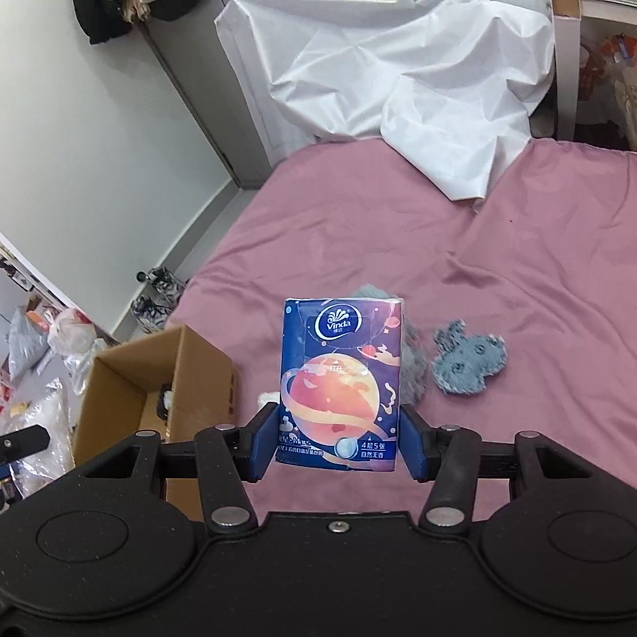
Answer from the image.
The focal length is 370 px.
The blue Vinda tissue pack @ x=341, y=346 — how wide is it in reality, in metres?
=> Roughly 0.042m.
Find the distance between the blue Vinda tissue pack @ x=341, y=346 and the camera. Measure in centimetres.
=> Approximately 13.0cm.
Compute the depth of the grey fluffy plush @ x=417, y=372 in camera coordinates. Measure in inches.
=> It's about 11.3in away.
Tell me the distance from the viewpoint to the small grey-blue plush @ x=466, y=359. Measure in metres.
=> Somewhere near 0.270m.
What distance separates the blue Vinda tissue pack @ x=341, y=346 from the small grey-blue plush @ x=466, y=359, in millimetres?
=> It comes to 172mm.
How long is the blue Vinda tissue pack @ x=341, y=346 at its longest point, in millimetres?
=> It's about 60mm long.
